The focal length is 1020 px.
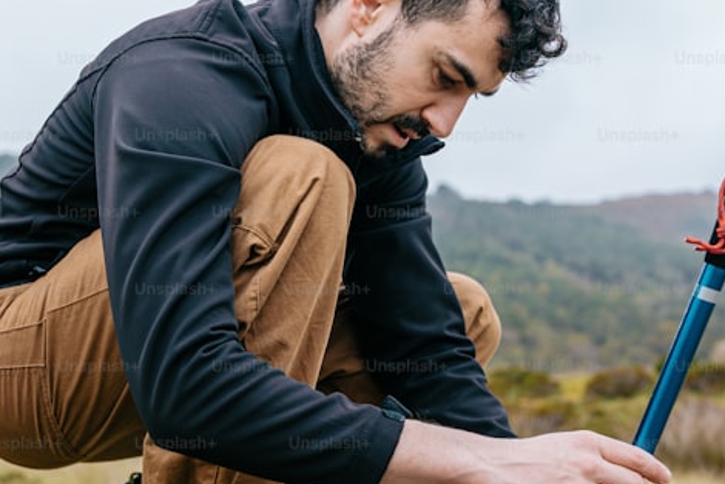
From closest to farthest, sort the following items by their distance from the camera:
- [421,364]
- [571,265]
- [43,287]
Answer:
[43,287]
[421,364]
[571,265]

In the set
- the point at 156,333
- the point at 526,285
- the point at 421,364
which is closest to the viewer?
the point at 156,333

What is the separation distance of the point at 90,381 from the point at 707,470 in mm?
9574

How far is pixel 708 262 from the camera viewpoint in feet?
8.01

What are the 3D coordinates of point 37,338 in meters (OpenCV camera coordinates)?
(-0.85, 0.25, 2.60)

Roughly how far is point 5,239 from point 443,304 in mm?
1343

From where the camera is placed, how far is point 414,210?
3.29m

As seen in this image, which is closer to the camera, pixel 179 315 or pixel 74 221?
pixel 179 315

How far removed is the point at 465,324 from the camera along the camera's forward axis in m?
3.37

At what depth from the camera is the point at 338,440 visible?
2.07 m

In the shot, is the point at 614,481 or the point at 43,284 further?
the point at 43,284

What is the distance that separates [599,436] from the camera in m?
2.20

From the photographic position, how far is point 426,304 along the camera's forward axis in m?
3.17

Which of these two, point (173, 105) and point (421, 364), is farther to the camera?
point (421, 364)

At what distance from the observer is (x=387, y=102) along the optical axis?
2767 millimetres

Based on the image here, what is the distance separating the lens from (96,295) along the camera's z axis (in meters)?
2.50

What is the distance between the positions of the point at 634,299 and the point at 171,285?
40.6 m

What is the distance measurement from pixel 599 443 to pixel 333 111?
1142mm

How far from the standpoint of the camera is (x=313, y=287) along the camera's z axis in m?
2.43

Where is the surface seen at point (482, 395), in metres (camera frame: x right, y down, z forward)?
(0.36, 0.47, 3.16)

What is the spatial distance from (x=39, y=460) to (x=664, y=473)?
1.72m

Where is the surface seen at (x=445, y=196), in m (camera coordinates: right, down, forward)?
(4.51, -2.49, 58.03)

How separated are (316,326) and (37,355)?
29.7 inches
